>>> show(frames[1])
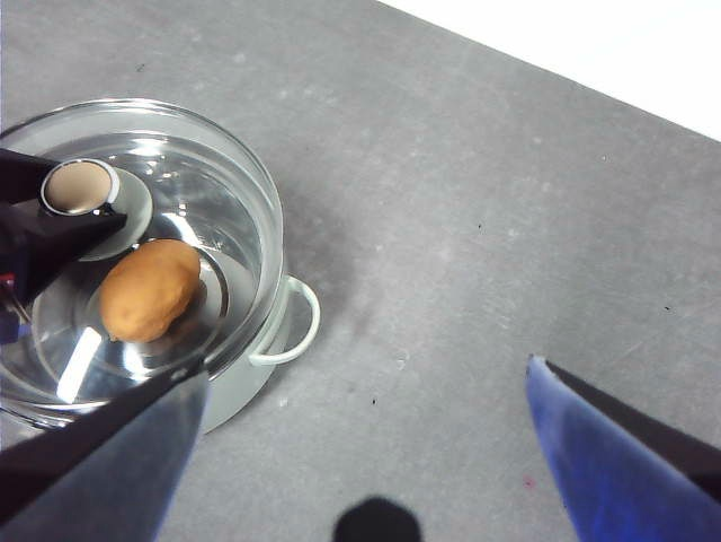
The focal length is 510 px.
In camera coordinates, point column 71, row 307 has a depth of 45 centimeters.
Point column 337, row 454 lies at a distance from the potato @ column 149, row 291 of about 22 centimeters.
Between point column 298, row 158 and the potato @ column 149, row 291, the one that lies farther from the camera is point column 298, row 158.
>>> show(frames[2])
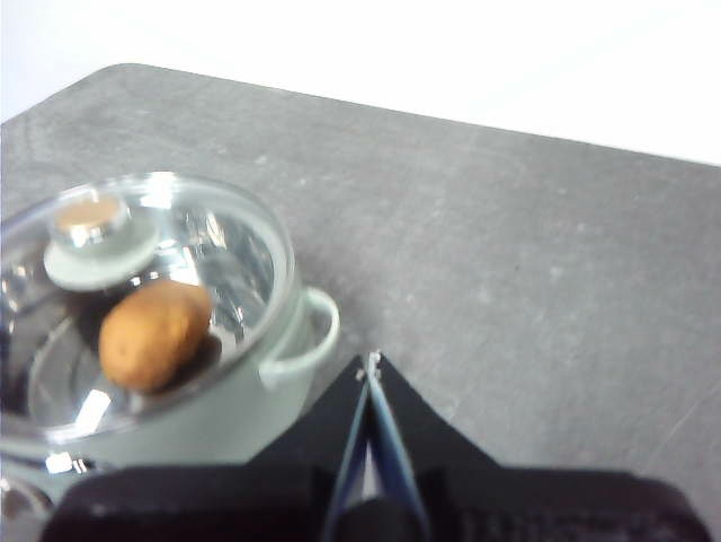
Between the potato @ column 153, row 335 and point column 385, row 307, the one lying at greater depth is point column 385, row 307.
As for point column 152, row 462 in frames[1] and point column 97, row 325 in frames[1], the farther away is point column 97, row 325 in frames[1].
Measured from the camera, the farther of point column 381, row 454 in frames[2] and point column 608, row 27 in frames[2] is point column 608, row 27 in frames[2].
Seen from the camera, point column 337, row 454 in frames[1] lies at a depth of 46 centimeters.
